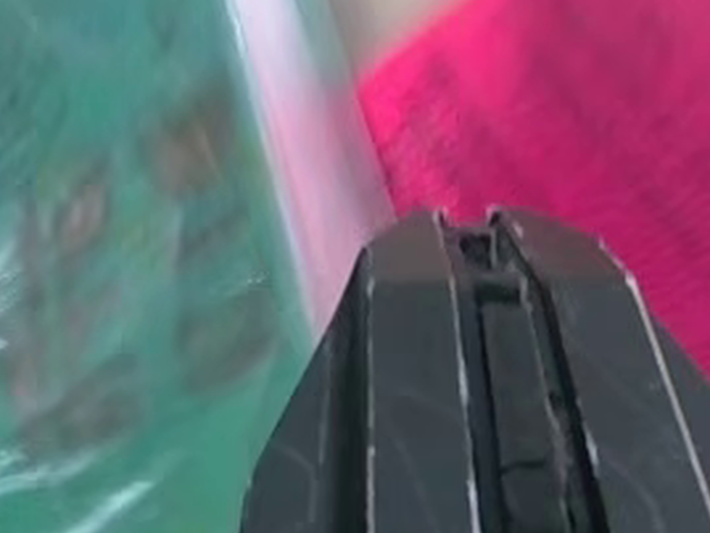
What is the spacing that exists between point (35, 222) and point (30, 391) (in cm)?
2.5

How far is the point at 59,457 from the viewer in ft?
0.48

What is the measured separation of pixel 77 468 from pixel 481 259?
8.2cm

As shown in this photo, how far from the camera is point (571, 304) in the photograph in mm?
72

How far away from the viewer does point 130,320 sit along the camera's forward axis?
5.69 inches

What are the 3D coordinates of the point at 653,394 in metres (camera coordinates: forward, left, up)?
(0.067, -0.019, -0.008)

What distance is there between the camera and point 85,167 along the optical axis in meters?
0.15

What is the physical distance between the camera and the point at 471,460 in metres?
0.06

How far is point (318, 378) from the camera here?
7.1 centimetres

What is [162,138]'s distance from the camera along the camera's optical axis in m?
0.15

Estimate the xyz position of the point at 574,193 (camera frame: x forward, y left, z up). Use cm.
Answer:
(13.7, -2.9, 1.0)

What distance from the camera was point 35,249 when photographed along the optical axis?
15.7 centimetres

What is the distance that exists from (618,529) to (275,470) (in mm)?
21

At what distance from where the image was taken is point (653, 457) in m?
0.06

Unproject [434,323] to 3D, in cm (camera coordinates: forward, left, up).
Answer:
(7.1, -0.5, -0.4)

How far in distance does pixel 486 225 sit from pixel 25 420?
89mm
